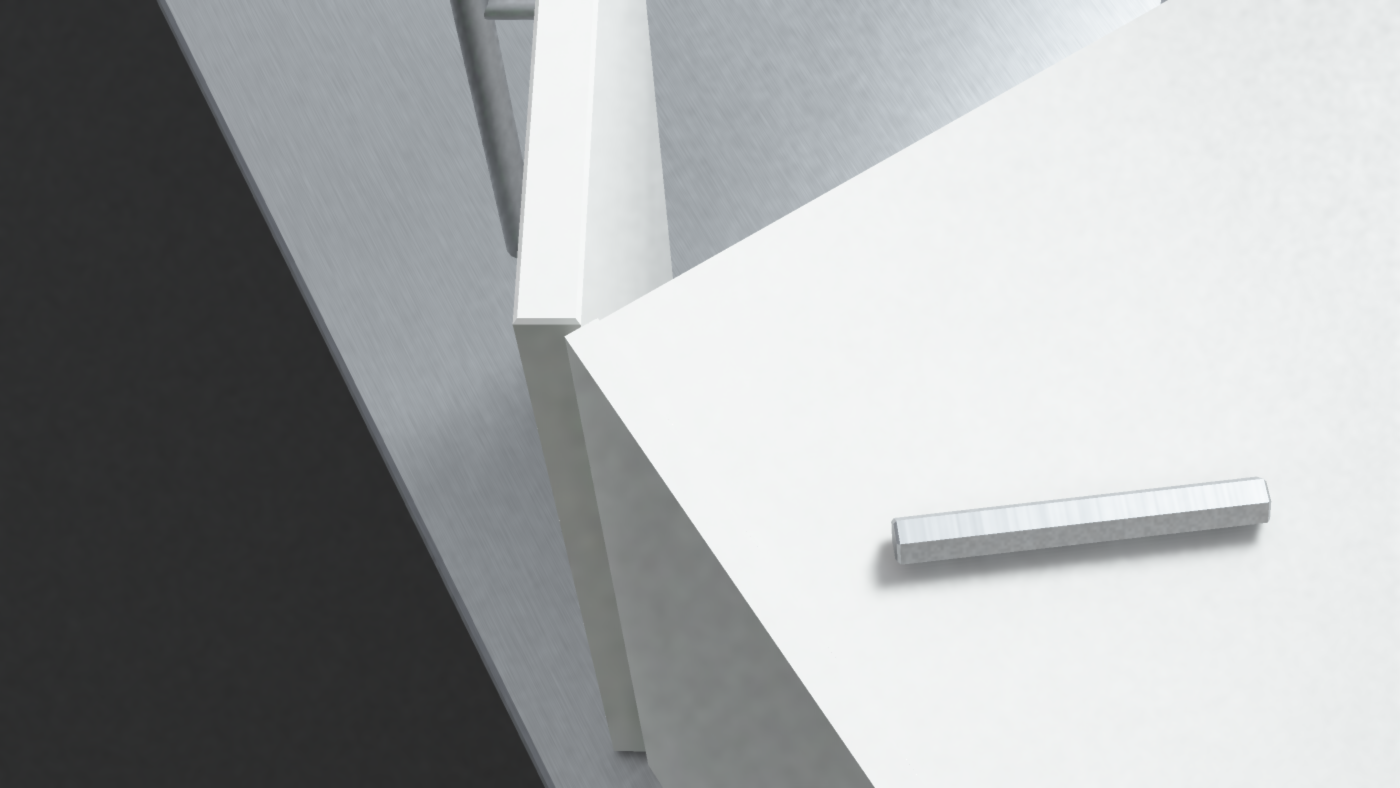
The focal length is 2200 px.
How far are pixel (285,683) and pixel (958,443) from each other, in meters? 1.02m
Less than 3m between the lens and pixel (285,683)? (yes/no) yes
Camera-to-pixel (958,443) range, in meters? 0.43m
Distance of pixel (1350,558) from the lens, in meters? 0.42m
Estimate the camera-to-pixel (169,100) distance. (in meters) 1.59m
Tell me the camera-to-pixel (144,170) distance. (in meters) 1.56m
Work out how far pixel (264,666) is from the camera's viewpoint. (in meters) 1.39m
